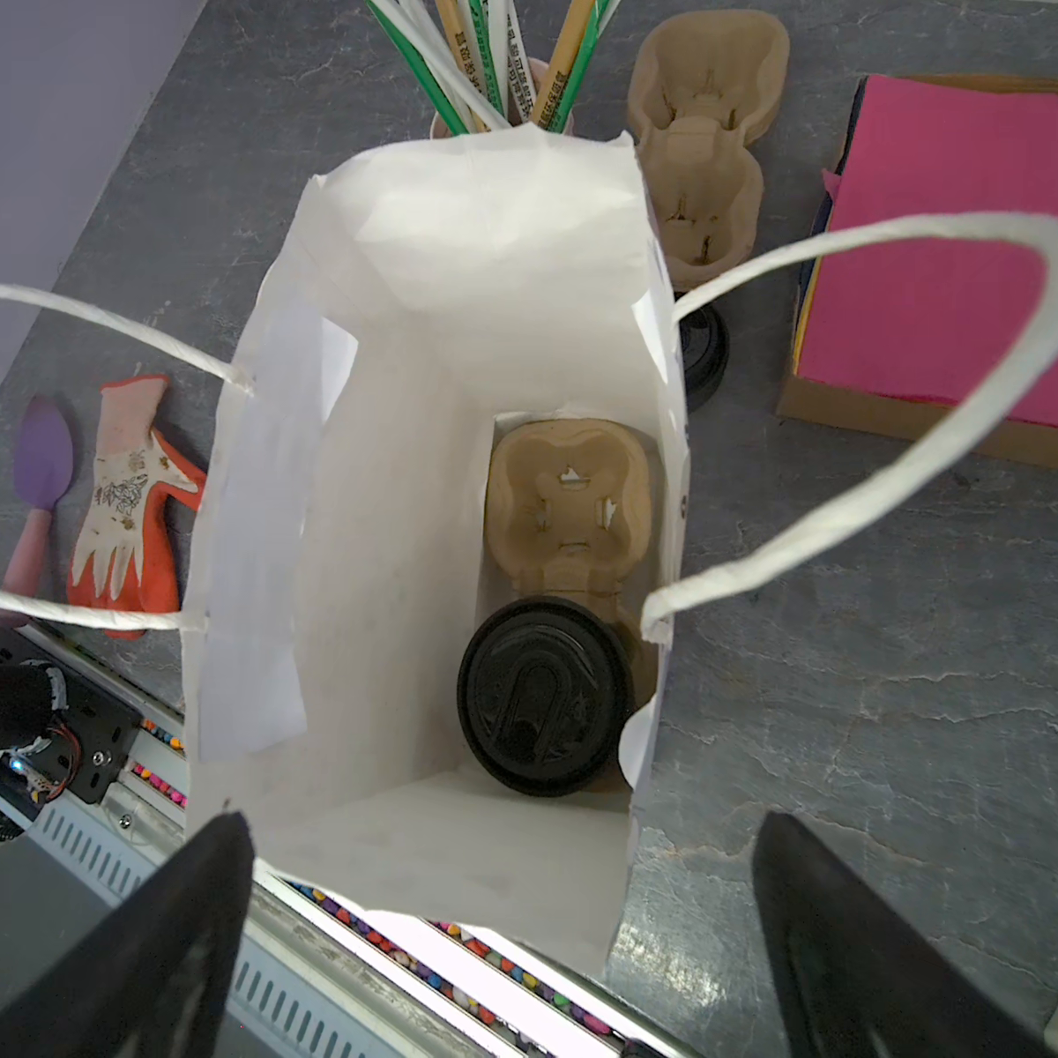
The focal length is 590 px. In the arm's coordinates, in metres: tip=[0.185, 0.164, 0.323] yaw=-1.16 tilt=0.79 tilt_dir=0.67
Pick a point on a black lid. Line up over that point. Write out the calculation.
Black lid: at (547, 674)
Going straight down, the gripper lands at: (601, 760)
Offset right in the picture ≈ -0.025 m
Offset up in the picture ≈ 0.036 m
Picture right, in the arm's axes = (cos(yaw), sin(yaw)) = (cos(-1.16), sin(-1.16)) = (0.399, -0.917)
Picture up, in the arm's axes = (-sin(yaw), cos(yaw)) = (0.917, 0.399)
Move = offset right · picture right + offset up · picture up = -0.025 · (0.399, -0.917) + 0.036 · (0.917, 0.399) = (0.023, 0.037) m
Goal = tip + move = (0.185, 0.164) + (0.023, 0.037) = (0.208, 0.201) m
Length of the move = √(0.023² + 0.037²) = 0.044 m
Lined up before moving (within 0.02 m)? 0.044 ≥ 0.02, so no
